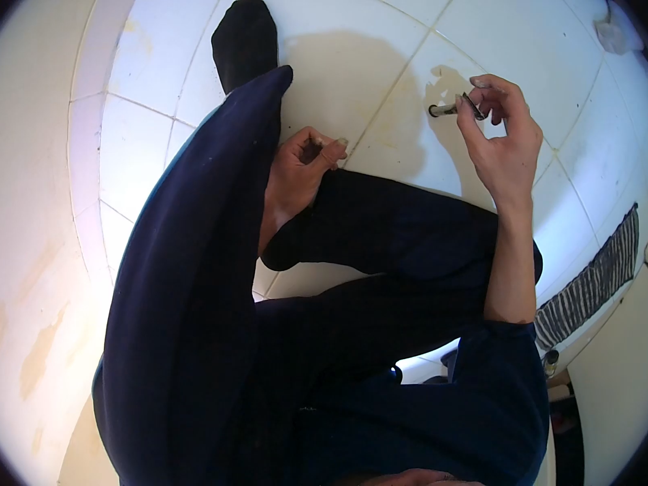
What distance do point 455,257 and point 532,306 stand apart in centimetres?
14.6

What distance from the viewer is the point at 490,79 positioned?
5.70 inches

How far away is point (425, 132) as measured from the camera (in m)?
0.303

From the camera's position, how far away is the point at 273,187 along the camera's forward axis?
28.3 cm

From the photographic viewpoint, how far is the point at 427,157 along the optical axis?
0.323 meters

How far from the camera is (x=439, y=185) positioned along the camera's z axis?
1.122 feet

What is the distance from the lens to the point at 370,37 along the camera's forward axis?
23.2 cm

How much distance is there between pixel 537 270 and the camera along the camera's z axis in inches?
11.93

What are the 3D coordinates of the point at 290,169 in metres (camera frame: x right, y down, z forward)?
(-0.038, -0.084, 0.271)

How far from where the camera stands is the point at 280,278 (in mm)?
509

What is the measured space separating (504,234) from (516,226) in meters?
0.023

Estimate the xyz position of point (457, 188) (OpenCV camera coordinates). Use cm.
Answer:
(20.9, -8.4, 34.2)

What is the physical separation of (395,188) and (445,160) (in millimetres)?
90

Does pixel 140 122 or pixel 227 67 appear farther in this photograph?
pixel 140 122

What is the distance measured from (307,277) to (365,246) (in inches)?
6.85

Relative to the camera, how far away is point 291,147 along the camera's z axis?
275 mm

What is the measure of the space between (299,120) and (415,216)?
218 mm

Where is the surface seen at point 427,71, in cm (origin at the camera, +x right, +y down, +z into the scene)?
(14.0, -22.7, 25.0)

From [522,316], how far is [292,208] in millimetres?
341
